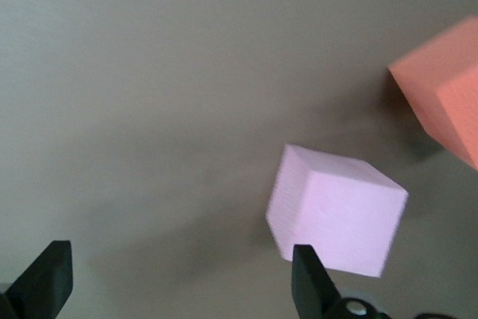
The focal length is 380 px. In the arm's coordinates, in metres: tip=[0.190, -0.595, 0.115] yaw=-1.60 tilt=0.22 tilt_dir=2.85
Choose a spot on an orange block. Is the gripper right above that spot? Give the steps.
Orange block: at (465, 102)
Where the gripper would land: (201, 155)
Error right in the image ≈ 0.148 m
Error up in the image ≈ 0.055 m
Image right, in the arm's axes = (cos(yaw), sin(yaw)) = (cos(-1.60), sin(-1.60)) = (-0.029, -1.000)
Image up, in the arm's axes = (-sin(yaw), cos(yaw)) = (1.000, -0.029)
Move = error right × image right + error up × image up = 0.148 × (-0.029, -1.000) + 0.055 × (1.000, -0.029) = (0.051, -0.150) m
Goal = tip + move = (0.190, -0.595) + (0.051, -0.150) = (0.241, -0.745) m
Distance to move = √(0.051² + (-0.150)²) = 0.158 m
Lined up (within 0.02 m)? 0.158 ≥ 0.02, so no
